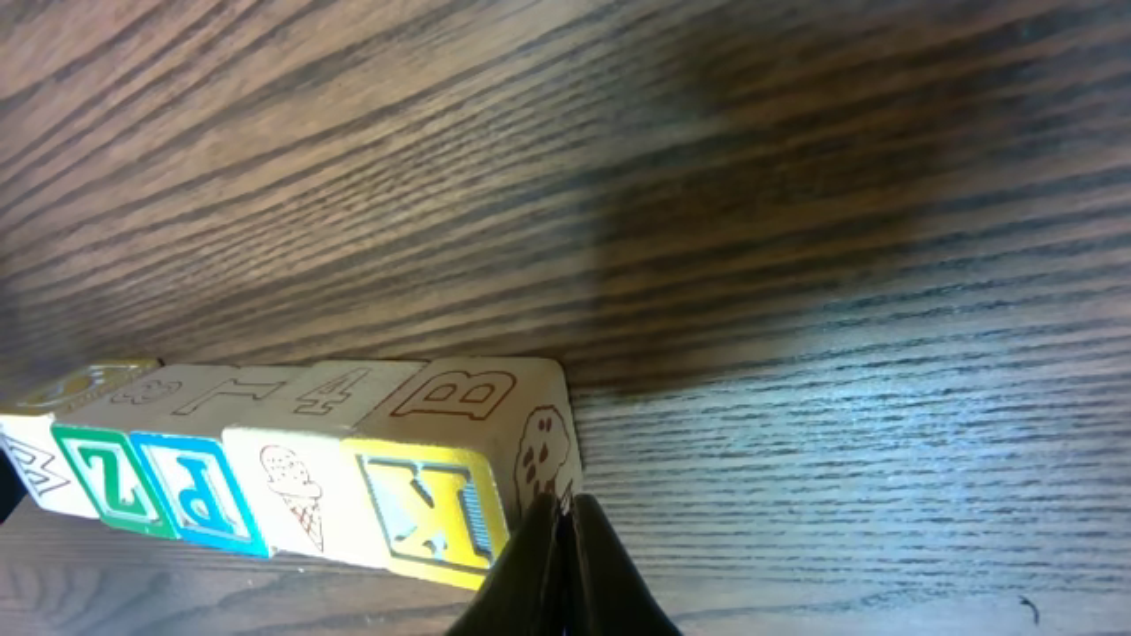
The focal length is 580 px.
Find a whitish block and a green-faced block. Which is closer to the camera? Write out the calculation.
Whitish block: at (304, 488), depth ≈ 10.3 cm
Green-faced block: at (96, 449), depth ≈ 12.8 cm
Compare the depths: 10.3 < 12.8
Closer: whitish block
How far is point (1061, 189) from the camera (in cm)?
7.1
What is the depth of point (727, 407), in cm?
10.1
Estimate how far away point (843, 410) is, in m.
0.094
